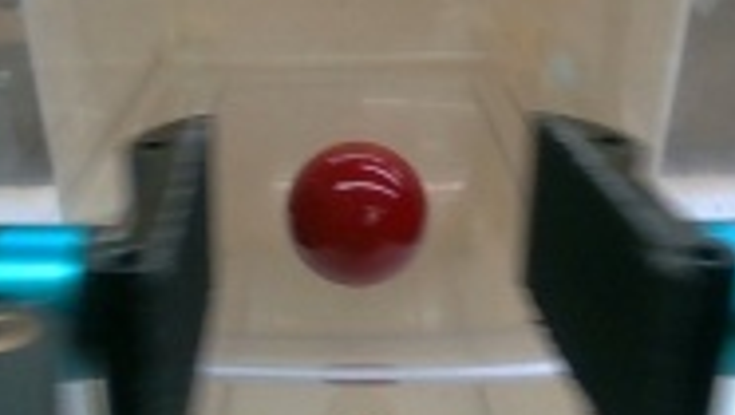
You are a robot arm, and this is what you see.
The z-distance from the camera to the spot at pixel (614, 310) is 3.6 inches.
The z-distance from the camera to the spot at pixel (124, 326) is 3.1 inches.
The z-distance from the camera to the spot at pixel (733, 306) is 3.2 inches.
The z-distance from the camera to the spot at pixel (567, 270) is 4.0 inches.
The z-distance from the camera to the spot at pixel (610, 349) is 3.6 inches.
The z-distance from the camera to the spot at pixel (567, 239) is 4.0 inches.
